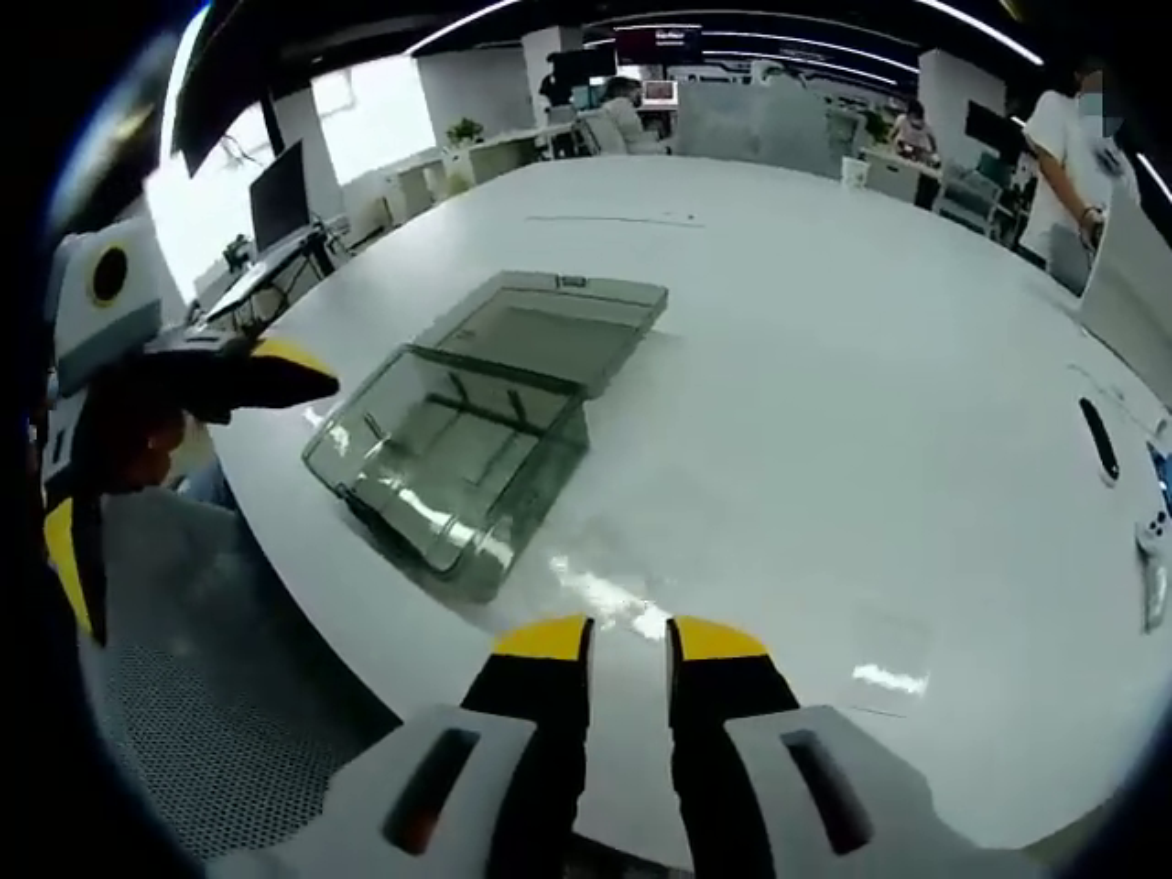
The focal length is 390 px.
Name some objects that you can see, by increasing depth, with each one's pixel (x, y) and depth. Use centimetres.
1. transparent plastic box: [451, 464], 23.4 cm
2. white paper cup: [854, 173], 60.1 cm

